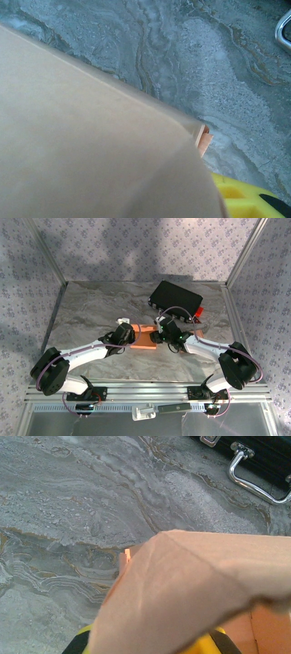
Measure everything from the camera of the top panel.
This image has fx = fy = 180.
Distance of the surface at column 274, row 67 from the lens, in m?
0.178 m
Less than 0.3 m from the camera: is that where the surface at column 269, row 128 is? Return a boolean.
true
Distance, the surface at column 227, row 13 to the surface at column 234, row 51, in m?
0.053 m
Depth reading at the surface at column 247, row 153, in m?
0.160 m
